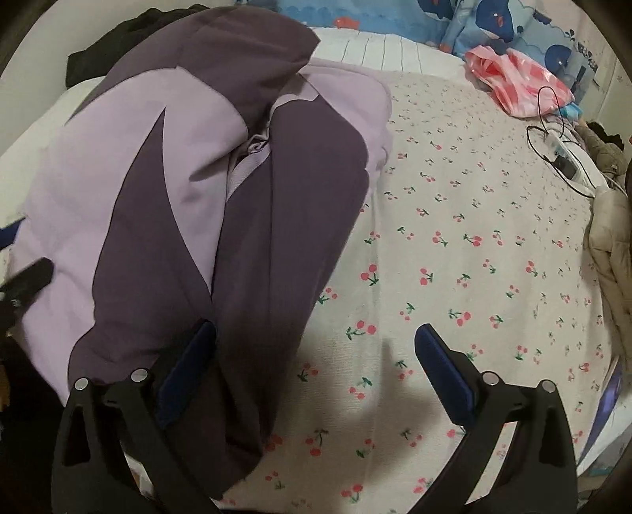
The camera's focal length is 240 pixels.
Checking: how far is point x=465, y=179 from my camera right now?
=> 23.1cm.
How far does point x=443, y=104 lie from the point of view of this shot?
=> 35.2cm.
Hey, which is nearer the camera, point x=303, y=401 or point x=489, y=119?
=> Point x=303, y=401.
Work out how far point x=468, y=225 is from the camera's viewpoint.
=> 19.7cm.
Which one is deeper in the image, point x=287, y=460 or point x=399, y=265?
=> Point x=399, y=265.
